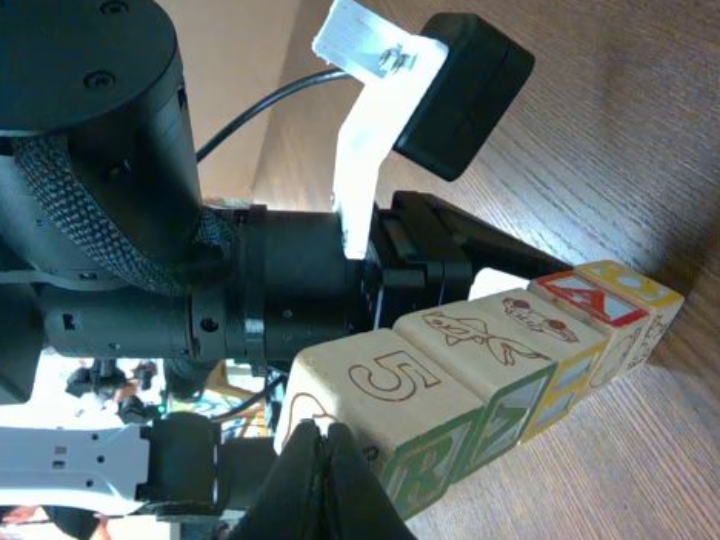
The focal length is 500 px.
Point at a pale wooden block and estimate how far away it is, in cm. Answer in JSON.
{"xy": [365, 382], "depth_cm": 10.1}
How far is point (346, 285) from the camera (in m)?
0.167
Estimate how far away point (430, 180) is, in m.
0.340
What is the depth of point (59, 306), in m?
0.161
